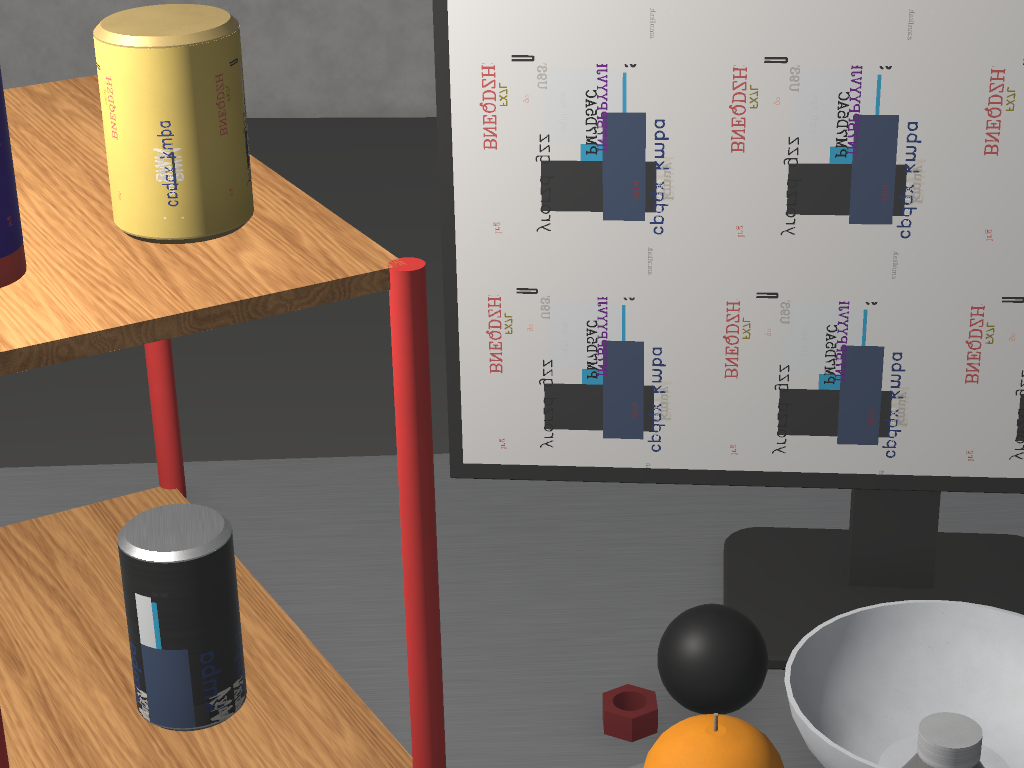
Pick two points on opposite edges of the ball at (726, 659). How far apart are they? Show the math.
Actual size ≈ 6.4 cm
Edges: (658, 659), (767, 659)
Size in the image = 767 - 658 = 109 px
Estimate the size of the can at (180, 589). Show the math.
Actual size ≈ 13.4 cm
Edges: (171, 504), (197, 729)
Size in the image = √((197 - 171)² + (729 - 504)²) = 226 px
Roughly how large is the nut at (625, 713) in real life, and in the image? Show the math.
Actual size ≈ 3.3 cm
Edges: (602, 713), (657, 713)
Size in the image = 657 - 602 = 55 px
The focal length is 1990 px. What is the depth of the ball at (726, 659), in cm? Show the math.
Distance = focal length × actual size / size in the image = 1990 × 6.4 / 109 = 116.8 cm
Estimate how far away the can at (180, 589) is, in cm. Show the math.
Distance = focal length × actual size / size in the image = 1990 × 13.4 / 226 = 118.0 cm
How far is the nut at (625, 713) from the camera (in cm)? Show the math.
Distance = focal length × actual size / size in the image = 1990 × 3.3 / 55 = 119.4 cm
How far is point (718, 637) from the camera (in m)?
1.171
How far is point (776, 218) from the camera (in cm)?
120.6
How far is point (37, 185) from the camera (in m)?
1.124
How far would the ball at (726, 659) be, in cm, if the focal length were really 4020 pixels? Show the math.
Distance = focal length × actual size / size in the image = 4020 × 6.4 / 109 = 236.0 cm
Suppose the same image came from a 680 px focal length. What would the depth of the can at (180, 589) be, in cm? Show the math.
Distance = focal length × actual size / size in the image = 680 × 13.4 / 226 = 40.3 cm
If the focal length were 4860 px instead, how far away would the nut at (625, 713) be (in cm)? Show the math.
Distance = focal length × actual size / size in the image = 4860 × 3.3 / 55 = 291.6 cm
